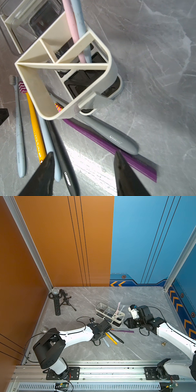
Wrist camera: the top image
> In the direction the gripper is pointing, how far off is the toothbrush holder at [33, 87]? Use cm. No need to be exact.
5 cm
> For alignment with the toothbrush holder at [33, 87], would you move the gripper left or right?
Left
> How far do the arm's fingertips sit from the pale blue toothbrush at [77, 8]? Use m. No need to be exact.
0.10 m
